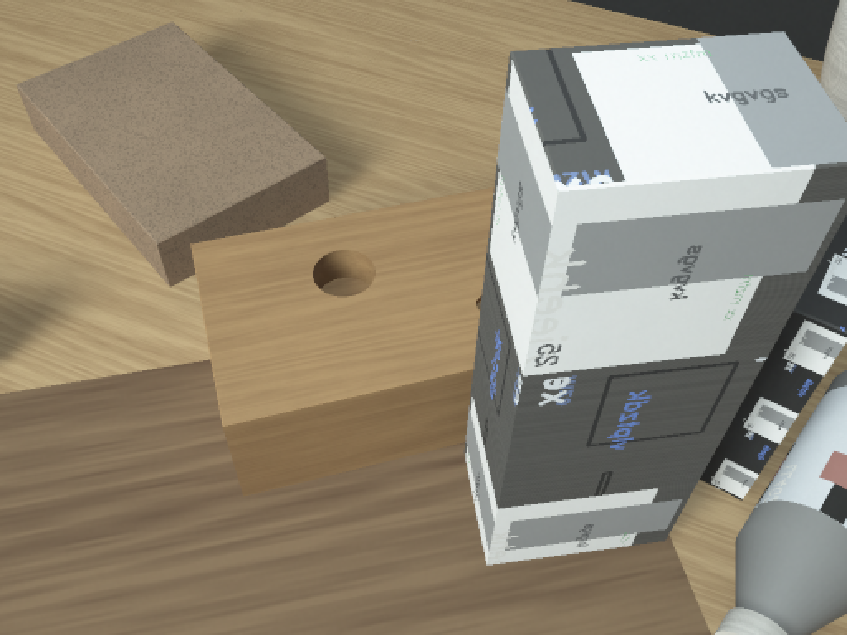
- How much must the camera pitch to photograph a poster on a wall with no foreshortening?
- 51°.
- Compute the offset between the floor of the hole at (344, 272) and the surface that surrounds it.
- 22 millimeters.
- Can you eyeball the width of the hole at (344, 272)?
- 32 millimeters.
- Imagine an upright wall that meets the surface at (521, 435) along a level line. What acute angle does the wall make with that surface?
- 0°.
